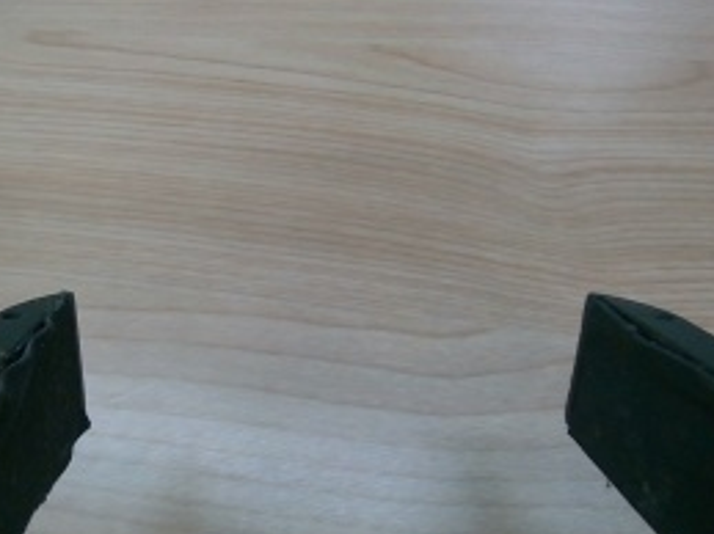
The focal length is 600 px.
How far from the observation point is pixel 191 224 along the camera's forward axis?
0.156 metres

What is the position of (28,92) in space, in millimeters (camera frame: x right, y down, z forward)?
(-104, -56, 179)

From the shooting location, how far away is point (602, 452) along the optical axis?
0.305 feet

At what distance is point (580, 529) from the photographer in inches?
4.88

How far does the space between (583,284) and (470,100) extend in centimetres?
6.5

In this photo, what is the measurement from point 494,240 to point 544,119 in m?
0.046

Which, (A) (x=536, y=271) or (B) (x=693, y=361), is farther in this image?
(A) (x=536, y=271)

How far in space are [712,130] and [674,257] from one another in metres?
0.047

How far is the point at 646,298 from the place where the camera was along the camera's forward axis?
6.03 inches

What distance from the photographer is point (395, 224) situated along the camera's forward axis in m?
0.160

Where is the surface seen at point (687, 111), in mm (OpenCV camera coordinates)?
(93, -44, 186)

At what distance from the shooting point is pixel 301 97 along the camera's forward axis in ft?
0.597

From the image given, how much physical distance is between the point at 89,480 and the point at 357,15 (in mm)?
164

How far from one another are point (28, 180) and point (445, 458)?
5.26 inches

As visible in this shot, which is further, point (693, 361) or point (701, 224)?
point (701, 224)

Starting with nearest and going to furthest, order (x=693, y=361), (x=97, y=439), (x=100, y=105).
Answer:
(x=693, y=361)
(x=97, y=439)
(x=100, y=105)

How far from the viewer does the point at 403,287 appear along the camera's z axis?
0.492ft

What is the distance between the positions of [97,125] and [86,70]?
0.026 metres

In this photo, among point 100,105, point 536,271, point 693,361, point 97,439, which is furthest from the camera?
point 100,105

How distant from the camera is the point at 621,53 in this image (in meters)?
0.198

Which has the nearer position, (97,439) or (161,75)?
(97,439)

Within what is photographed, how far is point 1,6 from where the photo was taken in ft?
0.656

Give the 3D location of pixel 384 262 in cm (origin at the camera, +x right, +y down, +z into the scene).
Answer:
(0.6, -0.1, 15.3)
